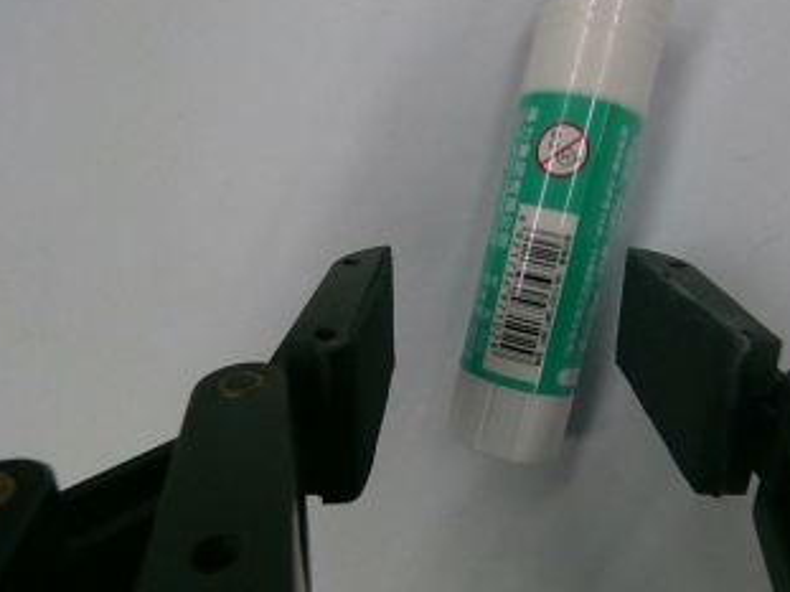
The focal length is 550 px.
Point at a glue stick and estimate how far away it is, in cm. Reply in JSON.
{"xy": [600, 26], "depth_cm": 10.3}
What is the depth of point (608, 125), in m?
0.10
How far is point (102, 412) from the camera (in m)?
0.17
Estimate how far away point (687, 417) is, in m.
0.08
